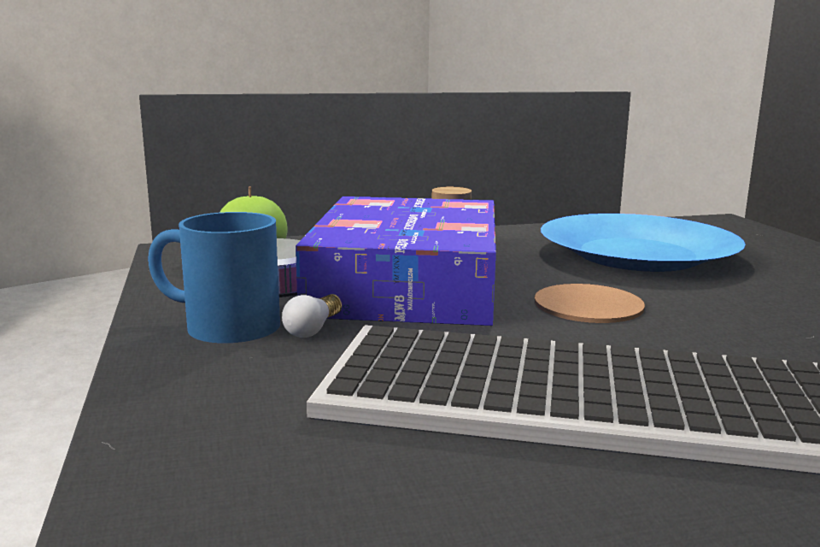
How far is the box near (403, 260) beyond the keyboard near (580, 397) as seen from the camera? Roughly is fine.
Answer: 145mm
How far is the plate near (641, 241) beyond the bulb near (309, 314) as seen from the camera? Roughly is fine.
Answer: 298mm
How far is pixel (465, 55) beyond pixel (47, 197) as seen from the camera? Roughly is fine.
Answer: 899mm
How far is pixel (256, 144) beyond pixel (498, 255) as seen from the camera? Roughly is fine.
Answer: 340mm
